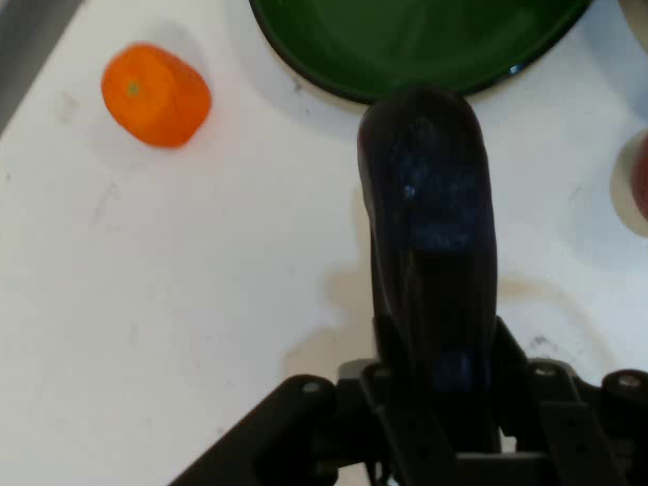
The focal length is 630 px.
distance from camera to the orange fruit at pixel <155, 93>? Round it. Tell me briefly. I'd say 40 cm.
Check the photo: how much farther is the green plate at pixel <408, 43> than the eggplant at pixel <433, 243>? Round it. Tell me briefly. Looks like 24 cm.
Now determine: point <615, 164> or point <141, 400>, which is farther from the camera? Tell me briefly. Point <141, 400>, by depth.
checking depth order, point <83, 61> or point <632, 15> nearer the camera? Tell me briefly. Point <632, 15> is in front.
From the viewpoint of this shot, is point <41, 163> under 100 cm away? Answer yes or no. yes
I'm wondering how far the eggplant at pixel <433, 243> is from the orange fruit at pixel <155, 93>. Round it. Tell me briefly. Around 29 cm, point to point.
